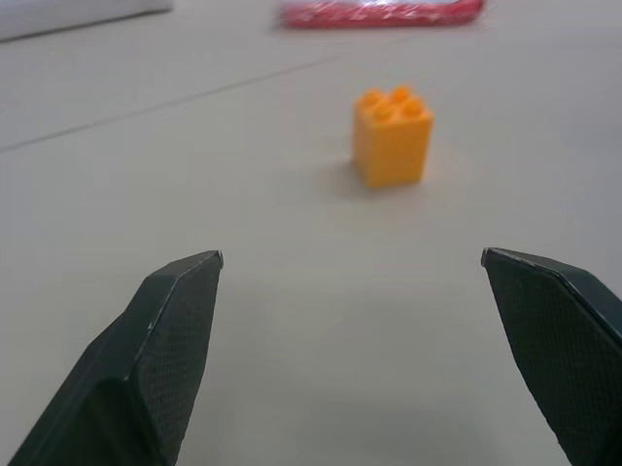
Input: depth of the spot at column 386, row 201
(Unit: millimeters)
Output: Around 178 millimeters.
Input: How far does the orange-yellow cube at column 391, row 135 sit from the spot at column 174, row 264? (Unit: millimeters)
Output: Around 121 millimeters.
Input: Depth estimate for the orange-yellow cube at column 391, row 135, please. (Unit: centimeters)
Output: Around 17.2 centimeters.
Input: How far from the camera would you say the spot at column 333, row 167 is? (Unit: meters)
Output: Around 0.201 meters.
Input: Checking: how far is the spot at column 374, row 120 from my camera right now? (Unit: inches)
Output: Around 6.8 inches.
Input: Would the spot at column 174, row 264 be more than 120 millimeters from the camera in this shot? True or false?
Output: False.
